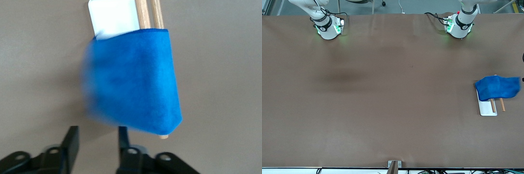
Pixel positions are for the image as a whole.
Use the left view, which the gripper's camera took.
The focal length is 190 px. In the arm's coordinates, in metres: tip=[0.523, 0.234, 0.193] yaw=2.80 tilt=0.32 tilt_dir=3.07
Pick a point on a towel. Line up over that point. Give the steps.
Towel: at (135, 79)
Going straight down, the gripper lands at: (72, 107)
Gap right in the picture: about 0.073 m
Gap up in the picture: about 0.054 m
Picture right, in the arm's axes = (cos(yaw), sin(yaw)) = (cos(2.80), sin(2.80)) = (-0.942, 0.335)
Picture up, in the arm's axes = (-sin(yaw), cos(yaw)) = (-0.335, -0.942)
Move = gap right * picture right + gap up * picture up = 0.073 * (-0.942, 0.335) + 0.054 * (-0.335, -0.942) = (-0.087, -0.026) m
Goal = tip + move = (0.523, 0.234) + (-0.087, -0.026) = (0.436, 0.208) m
Length of the move = sqrt((-0.087)^2 + (-0.026)^2) = 0.091 m
Already lined up (within 0.02 m)? 0.091 >= 0.02, so no
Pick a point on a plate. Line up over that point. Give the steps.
Plate: at (112, 14)
Going straight down, the gripper lands at: (72, 107)
Gap right in the picture: about 0.081 m
Gap up in the picture: about 0.178 m
Picture right, in the arm's axes = (cos(yaw), sin(yaw)) = (cos(2.80), sin(2.80)) = (-0.942, 0.335)
Picture up, in the arm's axes = (-sin(yaw), cos(yaw)) = (-0.335, -0.942)
Move = gap right * picture right + gap up * picture up = 0.081 * (-0.942, 0.335) + 0.178 * (-0.335, -0.942) = (-0.136, -0.141) m
Goal = tip + move = (0.523, 0.234) + (-0.136, -0.141) = (0.387, 0.093) m
Length of the move = sqrt((-0.136)^2 + (-0.141)^2) = 0.196 m
Already lined up (within 0.02 m)? 0.196 >= 0.02, so no
